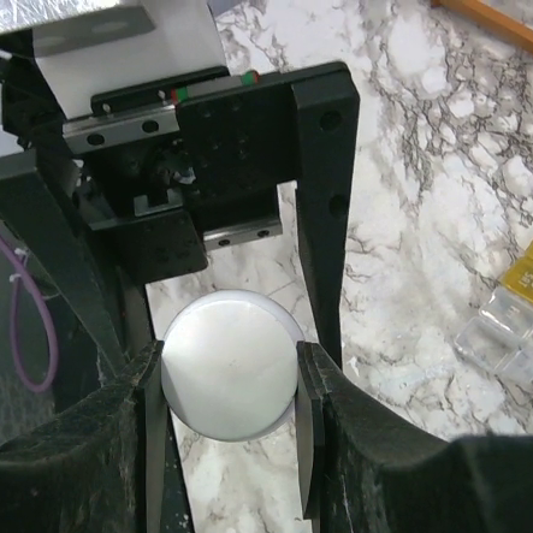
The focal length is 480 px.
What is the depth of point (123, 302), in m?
0.196
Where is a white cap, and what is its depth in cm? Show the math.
Pixel: (229, 357)
Edges: (221, 440), (239, 290)
Apparent span = sqrt((239 - 221)^2 + (440 - 290)^2) = 151 px
Actual span: about 4.1 cm
Distance = focal length * actual span / apparent span = 480 * 4.1 / 151 = 13.0 cm
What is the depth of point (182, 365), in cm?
13.0
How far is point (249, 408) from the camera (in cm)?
12.9
